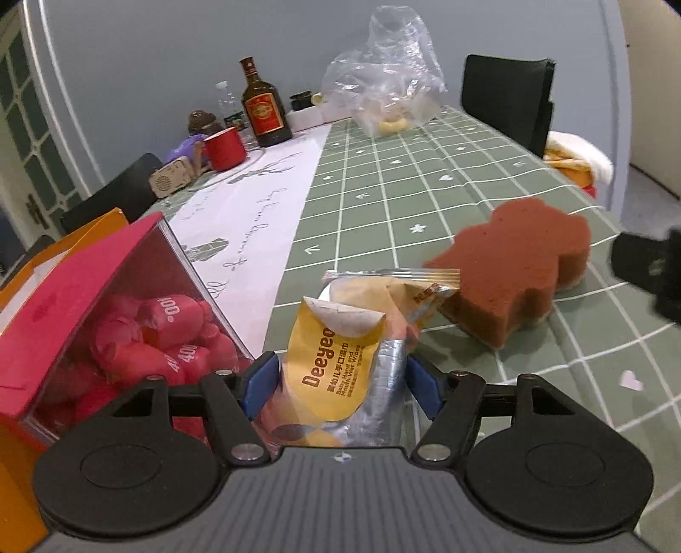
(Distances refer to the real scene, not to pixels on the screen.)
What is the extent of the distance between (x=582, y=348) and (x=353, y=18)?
96.7 centimetres

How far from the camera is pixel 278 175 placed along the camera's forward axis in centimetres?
51.7

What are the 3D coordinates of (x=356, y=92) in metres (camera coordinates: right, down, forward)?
(0.027, -0.350, 0.505)

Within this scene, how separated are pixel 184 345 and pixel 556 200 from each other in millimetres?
327

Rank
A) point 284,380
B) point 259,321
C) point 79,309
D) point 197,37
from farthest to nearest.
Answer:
point 197,37 > point 259,321 > point 284,380 > point 79,309

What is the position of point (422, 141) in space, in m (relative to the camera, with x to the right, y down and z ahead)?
(0.131, -0.233, 0.470)

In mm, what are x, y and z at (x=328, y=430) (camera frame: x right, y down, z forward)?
(-5, 53, 106)

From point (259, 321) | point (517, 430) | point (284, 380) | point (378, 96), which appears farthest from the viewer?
point (378, 96)

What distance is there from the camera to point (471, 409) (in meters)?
0.077

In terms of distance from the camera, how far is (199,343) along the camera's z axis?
0.508 ft

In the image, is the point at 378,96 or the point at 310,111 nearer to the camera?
the point at 378,96

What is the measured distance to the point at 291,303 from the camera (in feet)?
0.808

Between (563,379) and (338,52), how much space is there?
95.7 cm

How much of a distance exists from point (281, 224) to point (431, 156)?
22.8 cm

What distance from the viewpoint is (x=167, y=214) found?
575 mm

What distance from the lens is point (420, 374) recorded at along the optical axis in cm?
11.4

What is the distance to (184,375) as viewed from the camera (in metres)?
0.134

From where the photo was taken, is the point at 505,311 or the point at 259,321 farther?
the point at 259,321

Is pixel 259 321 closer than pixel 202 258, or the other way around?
pixel 259 321

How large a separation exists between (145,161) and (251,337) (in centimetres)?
85.8

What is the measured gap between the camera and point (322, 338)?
0.134 meters

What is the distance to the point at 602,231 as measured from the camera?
0.199 m

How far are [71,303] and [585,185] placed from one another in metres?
0.986
